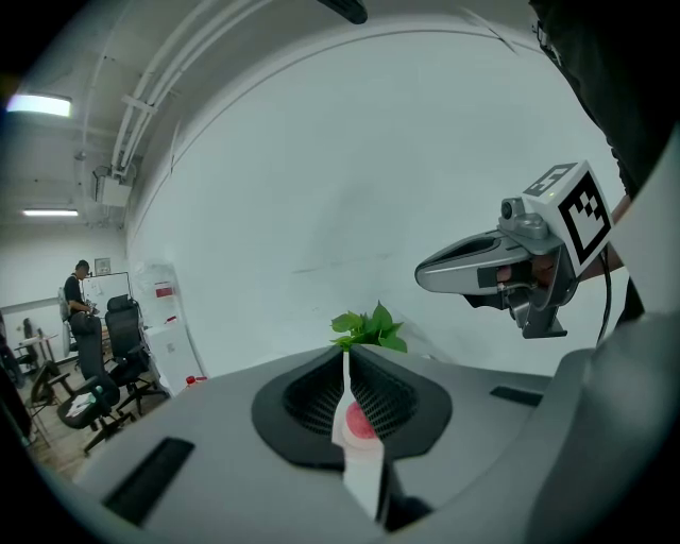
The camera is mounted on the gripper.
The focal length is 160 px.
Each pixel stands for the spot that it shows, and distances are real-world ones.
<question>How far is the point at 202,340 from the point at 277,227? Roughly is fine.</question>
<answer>97 cm</answer>
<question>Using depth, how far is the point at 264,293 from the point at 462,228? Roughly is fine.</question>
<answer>70 cm</answer>
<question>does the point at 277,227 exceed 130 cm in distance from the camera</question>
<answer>nope</answer>
